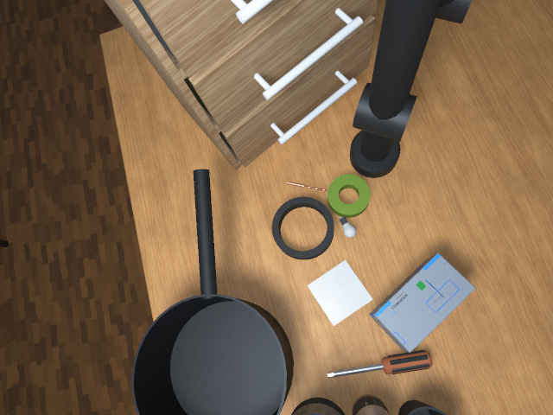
### Say the depth of the box at pixel x=422, y=302. Give it in inches.
20.4 in

### how far is it the bulb at pixel x=347, y=227 to the pot at pixel x=212, y=346
Give it in inches.
10.9 in

### Give me the range from the camera to the bulb at pixel x=347, y=227. Give it in inches.
24.4 in

### Compute the depth of the pot at pixel x=212, y=346 in camera coordinates. Give it in inches.
24.3 in

### Let me check the distance from the screwdriver at pixel x=391, y=364 to the box at pixel x=422, y=302. Give it in inches.
4.2 in

### So how far away from us is the screwdriver at pixel x=391, y=364 in this picture in inches?
21.9 in

### What is the true 3D distance from point x=286, y=89 to point x=403, y=333 in inches?
14.3 in

### depth from camera for point x=326, y=367
Give it in inches.
23.2 in

